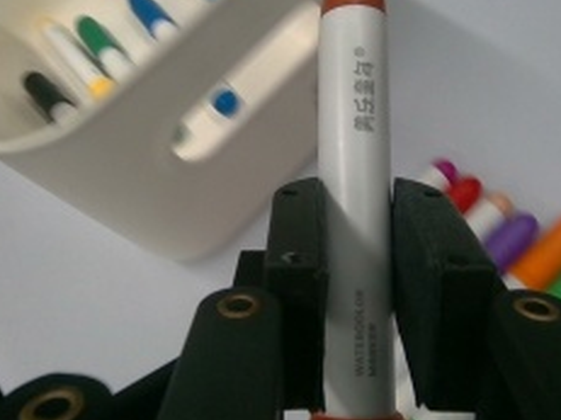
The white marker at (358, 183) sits 10 centimeters from the camera.
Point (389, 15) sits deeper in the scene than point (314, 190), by 23 centimeters.
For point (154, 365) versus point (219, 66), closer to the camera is point (219, 66).
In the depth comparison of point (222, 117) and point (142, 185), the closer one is point (142, 185).
